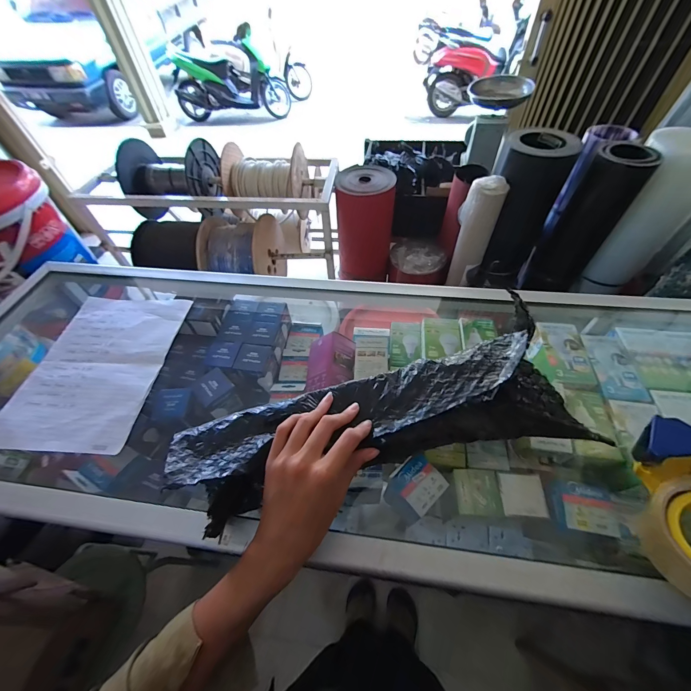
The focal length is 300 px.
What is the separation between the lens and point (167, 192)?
4.336 ft

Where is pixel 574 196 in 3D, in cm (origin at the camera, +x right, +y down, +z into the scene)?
(81.4, -52.8, 108.4)

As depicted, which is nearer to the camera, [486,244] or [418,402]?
[418,402]

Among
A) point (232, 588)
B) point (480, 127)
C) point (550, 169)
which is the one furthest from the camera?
point (480, 127)

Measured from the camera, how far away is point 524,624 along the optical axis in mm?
1063

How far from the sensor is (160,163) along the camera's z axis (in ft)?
4.41

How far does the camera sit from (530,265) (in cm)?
146.5

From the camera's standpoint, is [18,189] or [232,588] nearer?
[232,588]

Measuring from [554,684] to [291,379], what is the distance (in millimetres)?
1270

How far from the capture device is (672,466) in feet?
0.97

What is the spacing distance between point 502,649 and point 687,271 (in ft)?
4.37

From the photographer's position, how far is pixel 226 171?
3.806 feet

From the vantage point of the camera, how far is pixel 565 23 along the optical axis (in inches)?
58.98

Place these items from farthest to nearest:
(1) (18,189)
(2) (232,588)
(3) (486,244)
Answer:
(3) (486,244) > (1) (18,189) > (2) (232,588)

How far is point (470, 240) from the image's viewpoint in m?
1.18

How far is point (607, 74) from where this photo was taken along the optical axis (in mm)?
1658

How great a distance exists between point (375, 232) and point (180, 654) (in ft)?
4.46

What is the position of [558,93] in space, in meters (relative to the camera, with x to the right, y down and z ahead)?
(1.206, -1.424, 1.721)

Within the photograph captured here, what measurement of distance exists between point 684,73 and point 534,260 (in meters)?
1.38

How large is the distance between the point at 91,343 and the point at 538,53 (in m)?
2.28

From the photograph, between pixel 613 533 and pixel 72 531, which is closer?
pixel 613 533

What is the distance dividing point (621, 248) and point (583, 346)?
1056 millimetres

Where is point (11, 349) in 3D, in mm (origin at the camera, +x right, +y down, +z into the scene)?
(-852, 10, 777)
